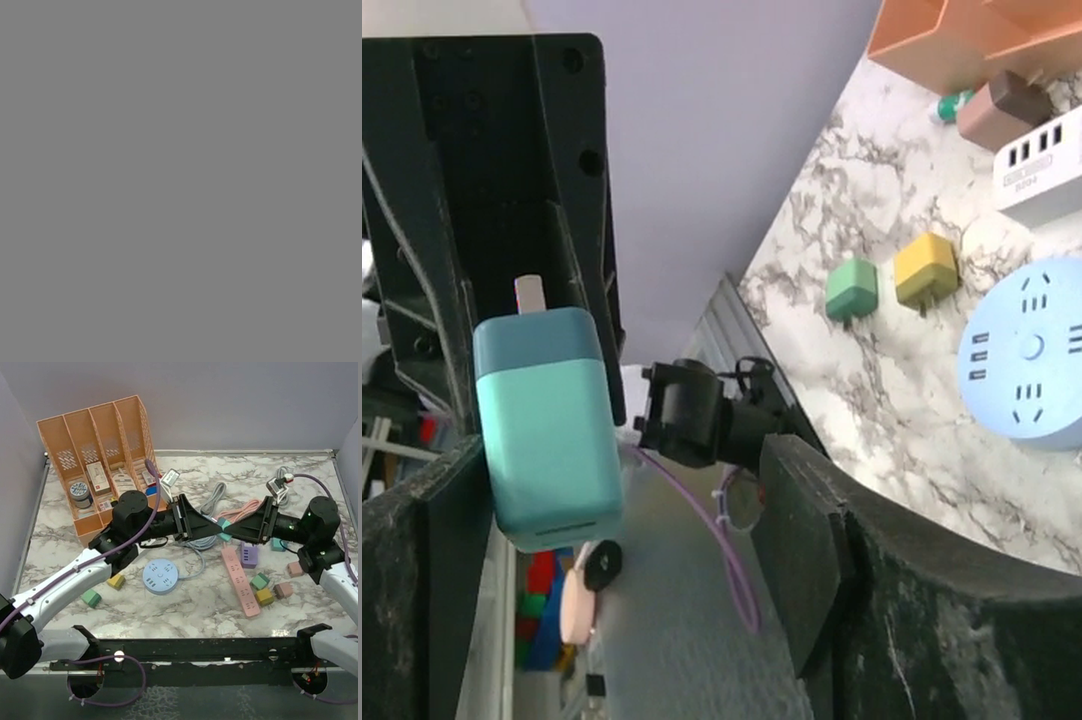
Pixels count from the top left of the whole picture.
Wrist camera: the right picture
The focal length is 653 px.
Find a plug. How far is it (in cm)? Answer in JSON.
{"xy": [548, 428], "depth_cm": 12.6}
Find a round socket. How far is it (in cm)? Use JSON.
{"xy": [1058, 353], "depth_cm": 35.4}
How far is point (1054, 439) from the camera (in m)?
0.351
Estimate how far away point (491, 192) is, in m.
0.207
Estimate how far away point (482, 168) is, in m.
0.204
